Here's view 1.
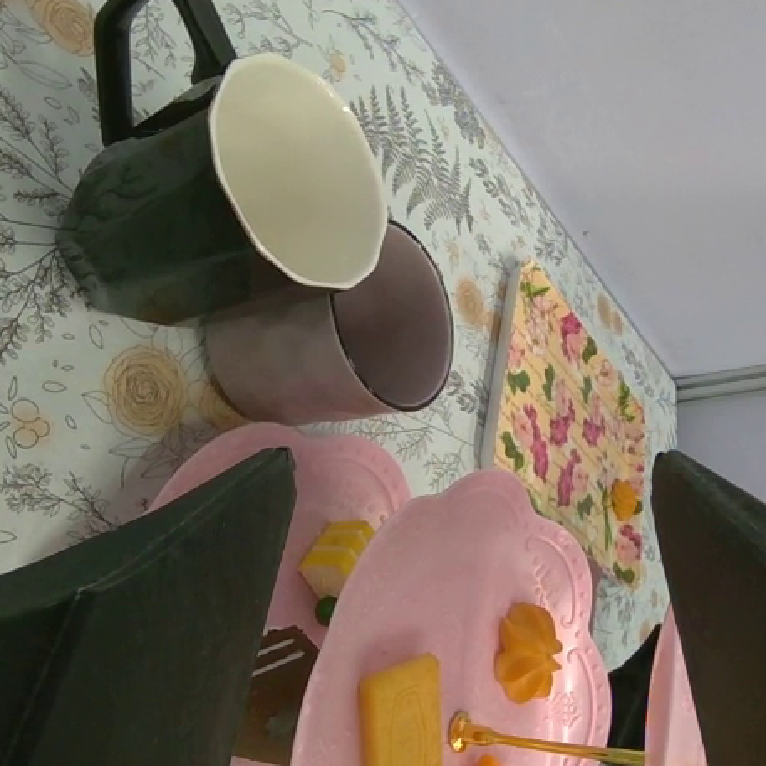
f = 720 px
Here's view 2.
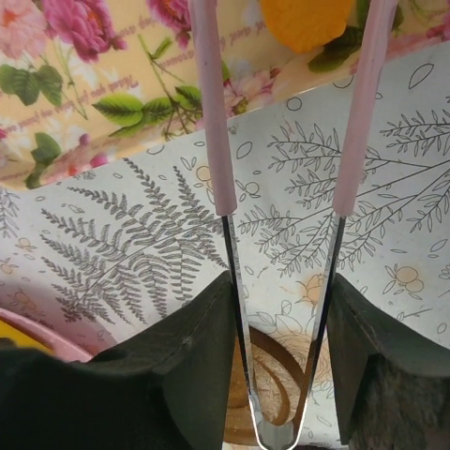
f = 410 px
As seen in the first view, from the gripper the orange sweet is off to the right.
